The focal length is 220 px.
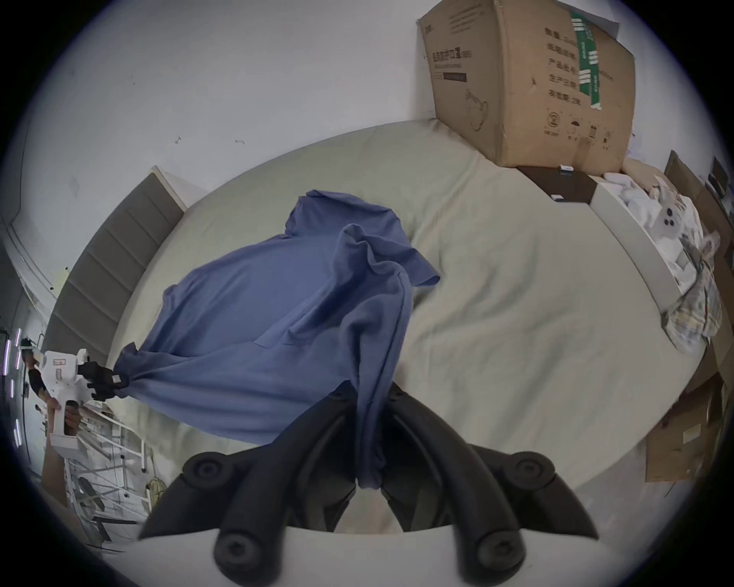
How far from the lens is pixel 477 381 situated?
188mm

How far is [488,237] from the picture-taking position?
0.929 ft

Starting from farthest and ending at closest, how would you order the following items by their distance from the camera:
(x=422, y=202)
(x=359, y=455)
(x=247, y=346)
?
(x=422, y=202) → (x=247, y=346) → (x=359, y=455)

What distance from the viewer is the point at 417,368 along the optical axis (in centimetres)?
21.1

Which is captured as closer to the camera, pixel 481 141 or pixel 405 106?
pixel 481 141

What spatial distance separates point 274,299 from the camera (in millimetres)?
300

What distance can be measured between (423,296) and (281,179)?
2.070 ft

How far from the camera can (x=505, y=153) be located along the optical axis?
371 millimetres

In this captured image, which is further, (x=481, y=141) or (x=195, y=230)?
(x=195, y=230)

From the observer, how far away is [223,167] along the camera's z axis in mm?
865

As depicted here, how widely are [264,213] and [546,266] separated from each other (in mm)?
602

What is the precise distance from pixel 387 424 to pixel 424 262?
20.4 cm

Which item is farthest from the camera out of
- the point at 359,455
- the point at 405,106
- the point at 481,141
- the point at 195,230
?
the point at 405,106

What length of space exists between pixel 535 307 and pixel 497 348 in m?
0.08

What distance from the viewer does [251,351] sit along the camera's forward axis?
0.816ft

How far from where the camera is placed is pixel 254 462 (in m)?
0.05

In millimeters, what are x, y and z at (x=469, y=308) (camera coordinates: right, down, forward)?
(119, 17, 233)

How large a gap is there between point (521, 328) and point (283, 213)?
20.04 inches

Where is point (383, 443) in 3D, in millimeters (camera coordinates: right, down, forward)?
(7, 65, 80)

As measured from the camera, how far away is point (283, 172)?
0.66 metres

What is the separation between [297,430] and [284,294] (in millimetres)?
256

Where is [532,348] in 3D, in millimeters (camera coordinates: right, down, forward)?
(180, 59, 187)

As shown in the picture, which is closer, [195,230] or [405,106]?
[195,230]
